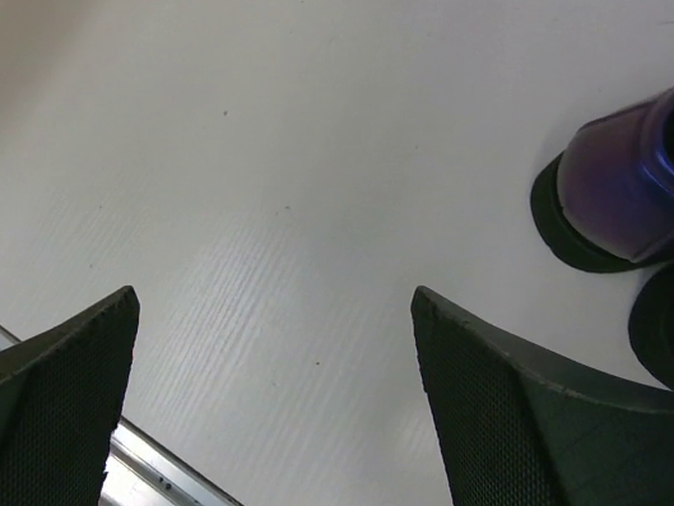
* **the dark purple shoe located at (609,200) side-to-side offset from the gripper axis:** right 148mm
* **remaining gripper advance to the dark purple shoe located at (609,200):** 68mm
